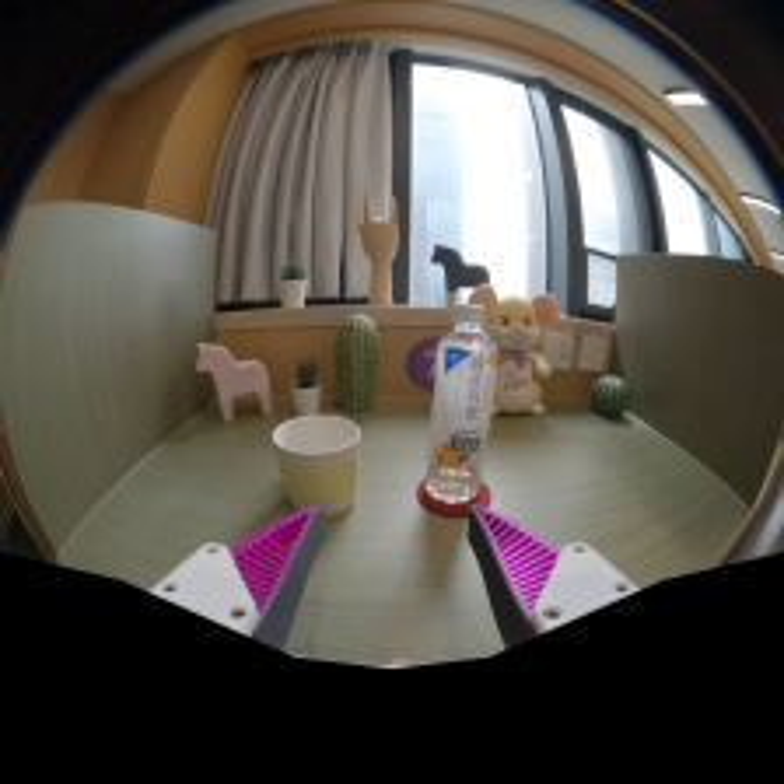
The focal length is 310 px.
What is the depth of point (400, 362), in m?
0.657
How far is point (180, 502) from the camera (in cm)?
29.2
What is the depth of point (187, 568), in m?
0.069
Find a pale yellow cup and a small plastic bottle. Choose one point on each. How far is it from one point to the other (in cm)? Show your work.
Pale yellow cup: at (316, 456), depth ≈ 27.4 cm
Small plastic bottle: at (467, 362), depth ≈ 27.6 cm
Offset in the image plane ≈ 16.4 cm
Depth offset = 27.6 - 27.4 = 0.2 cm
Total distance = √(offset in the image plane² + depth offset²) = √(16.4² + 0.2²) = 16.4 cm
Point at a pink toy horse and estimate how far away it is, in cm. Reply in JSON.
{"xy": [229, 376], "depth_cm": 51.4}
